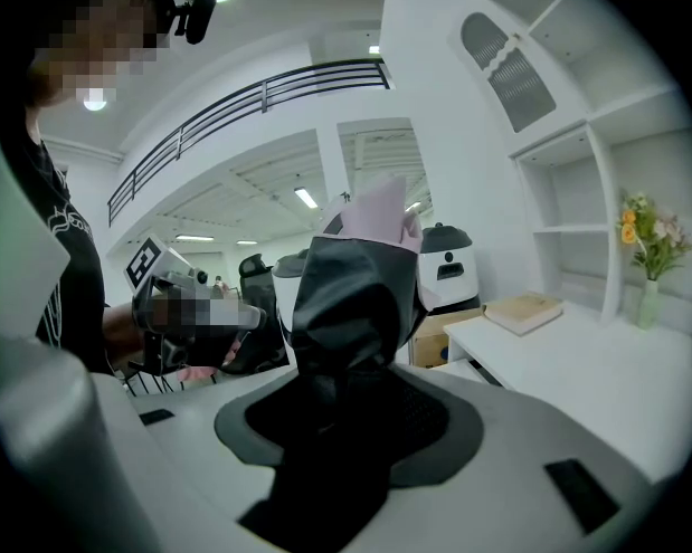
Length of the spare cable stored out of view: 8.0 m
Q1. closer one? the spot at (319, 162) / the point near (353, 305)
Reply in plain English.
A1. Checking the spot at (319, 162) against the point near (353, 305), the one with less depth is the point near (353, 305).

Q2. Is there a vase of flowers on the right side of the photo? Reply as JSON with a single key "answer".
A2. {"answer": "yes"}

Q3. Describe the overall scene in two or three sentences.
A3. This is a wide-angle view of a bright, white-walled indoor space with a black-railed balcony above. A black and pale pink object stands upright in the middle, and a person in a dark top is at the left beside a hand-held device. On the right there is a white desk with shelves, a book and some flowers.

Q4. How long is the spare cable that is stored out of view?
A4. 8.0 m

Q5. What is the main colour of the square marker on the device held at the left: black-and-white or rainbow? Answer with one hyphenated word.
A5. Black-and-white

